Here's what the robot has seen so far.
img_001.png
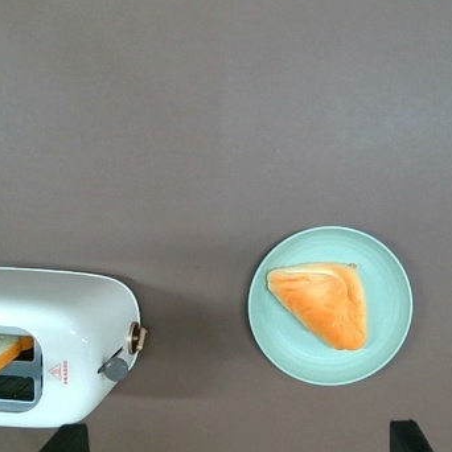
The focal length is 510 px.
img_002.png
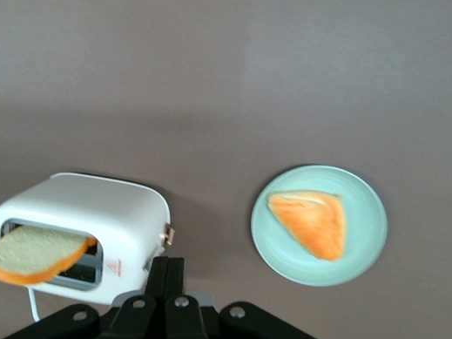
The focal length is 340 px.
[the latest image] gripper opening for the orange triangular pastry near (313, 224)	3.7in
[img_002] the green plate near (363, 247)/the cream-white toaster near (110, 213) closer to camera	the cream-white toaster
